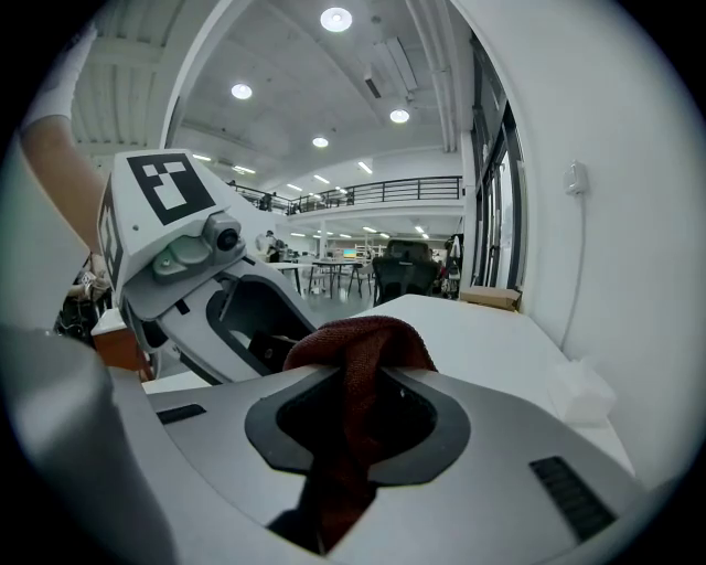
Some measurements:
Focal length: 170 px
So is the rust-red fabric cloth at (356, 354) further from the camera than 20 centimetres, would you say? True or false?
False
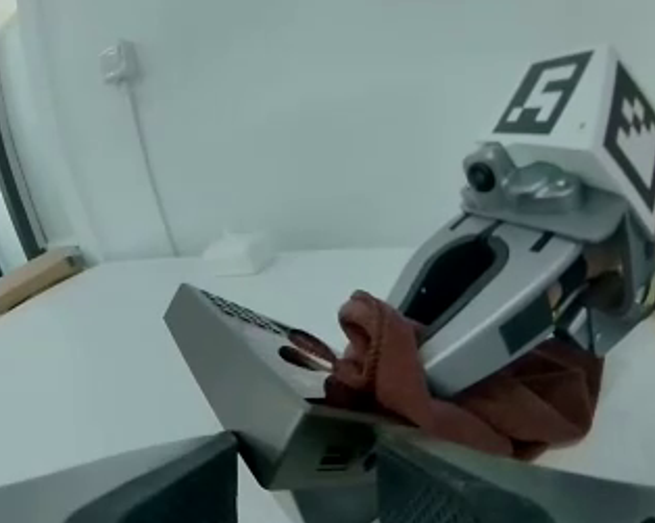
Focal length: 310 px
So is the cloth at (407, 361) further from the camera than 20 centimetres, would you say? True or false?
False
